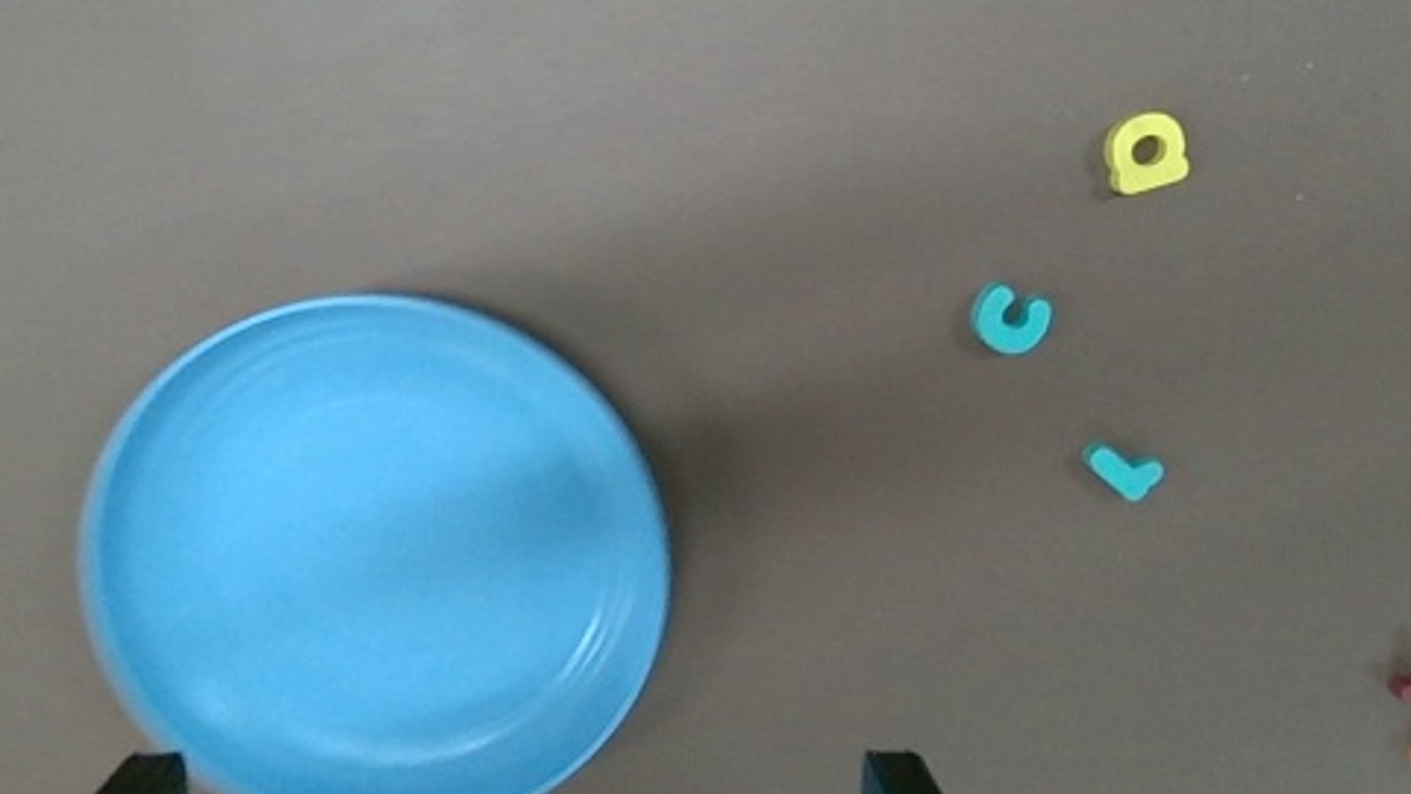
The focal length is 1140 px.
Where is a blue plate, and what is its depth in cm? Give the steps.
Pixel: (377, 545)
Edges: (83, 566), (668, 566)
Span in the image = 668 − 83 = 585 px
True span ≈ 19.8 cm
Distance from the camera = focal length × true span / span in the image = 1140 × 19.8 / 585 = 38.6 cm
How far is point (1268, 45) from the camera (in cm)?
38.3
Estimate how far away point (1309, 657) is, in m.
0.428
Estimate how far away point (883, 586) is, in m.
0.419
